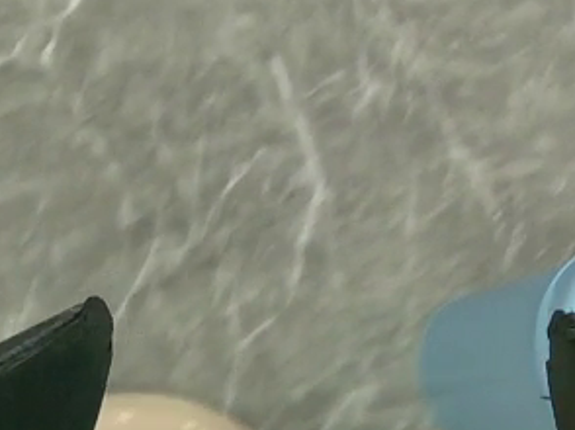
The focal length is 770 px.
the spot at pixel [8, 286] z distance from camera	426 millimetres
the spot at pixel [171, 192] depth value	468 millimetres
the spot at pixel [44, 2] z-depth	474 millimetres
